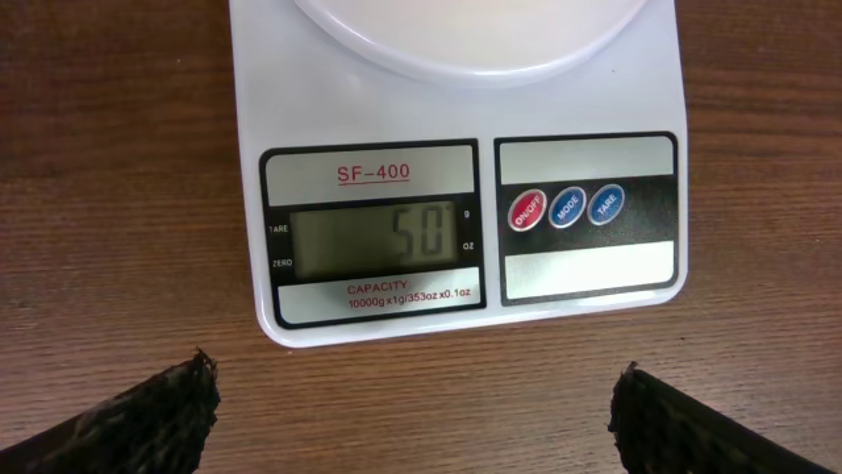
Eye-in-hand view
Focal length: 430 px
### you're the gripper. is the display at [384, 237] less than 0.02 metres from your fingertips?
no

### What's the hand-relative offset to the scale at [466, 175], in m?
right by 0.015 metres, up by 0.029 metres and forward by 0.064 metres

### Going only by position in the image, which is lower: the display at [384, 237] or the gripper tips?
the gripper tips

